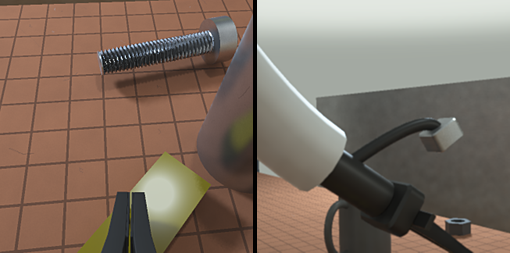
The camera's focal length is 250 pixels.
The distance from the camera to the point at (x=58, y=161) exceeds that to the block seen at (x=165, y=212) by 40 millimeters.
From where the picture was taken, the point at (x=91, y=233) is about 155 millimeters away.
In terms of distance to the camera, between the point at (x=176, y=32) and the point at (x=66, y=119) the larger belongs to the point at (x=176, y=32).
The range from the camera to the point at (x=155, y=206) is 142 millimeters.
